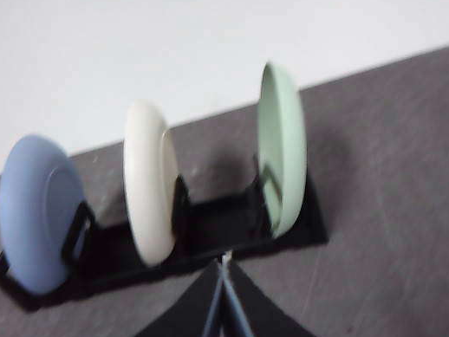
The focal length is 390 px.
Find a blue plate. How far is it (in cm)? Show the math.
Pixel: (38, 210)
Opposite edges: (21, 286), (54, 143)
Span in pixels = √((54 − 21)² + (286 − 143)²) = 147 px
Real span ≈ 17.6 cm
Distance from the camera = focal length × real span / span in pixels = 390 × 17.6 / 147 = 46.7 cm
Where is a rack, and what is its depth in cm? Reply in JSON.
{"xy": [217, 219], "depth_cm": 54.1}
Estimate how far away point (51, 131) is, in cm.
80.9
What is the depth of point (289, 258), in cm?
45.8
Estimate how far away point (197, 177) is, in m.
0.644
